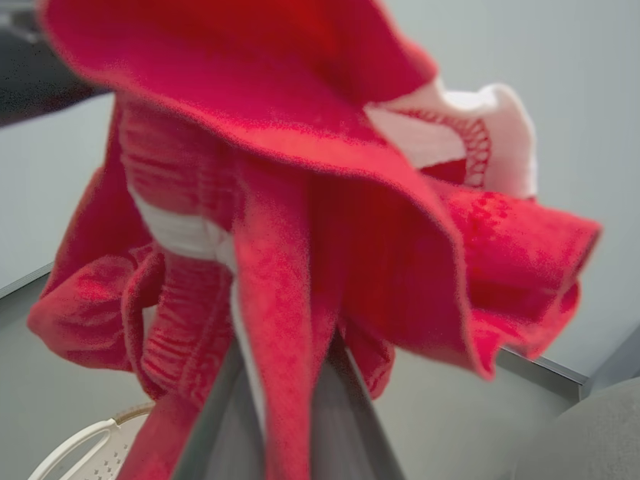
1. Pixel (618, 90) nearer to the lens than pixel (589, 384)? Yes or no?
yes
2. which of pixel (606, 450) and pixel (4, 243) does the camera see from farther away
Pixel (4, 243) is the farther one.
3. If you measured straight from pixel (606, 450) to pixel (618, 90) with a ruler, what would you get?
Somewhere around 0.469 m.
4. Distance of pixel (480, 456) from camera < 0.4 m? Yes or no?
no
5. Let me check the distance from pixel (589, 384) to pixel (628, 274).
My estimate is 0.262 m.
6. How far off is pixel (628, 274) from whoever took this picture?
It's roughly 0.662 m from the lens.
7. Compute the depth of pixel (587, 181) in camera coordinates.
0.638 m from the camera.
